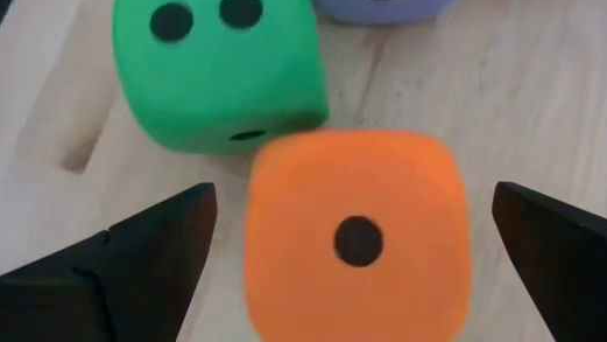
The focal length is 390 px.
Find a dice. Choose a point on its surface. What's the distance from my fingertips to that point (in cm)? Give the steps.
Where the fingertips would meet: at (355, 206), depth ≈ 10.9 cm
Dice: at (218, 56), depth ≈ 15.0 cm
Ahead = object depth − fingertip depth = 15.0 − 10.9 = 4.1 cm
Right of the fingertips ≈ -4.9 cm
Down from the fingertips ≈ -5.1 cm
Total distance = √(ahead² + right² + down²) = √(4.1² + (-4.9)² + (-5.1)²) = 8.2 cm
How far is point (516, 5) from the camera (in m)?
0.221
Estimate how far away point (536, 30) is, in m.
0.218
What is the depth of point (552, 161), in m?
0.209
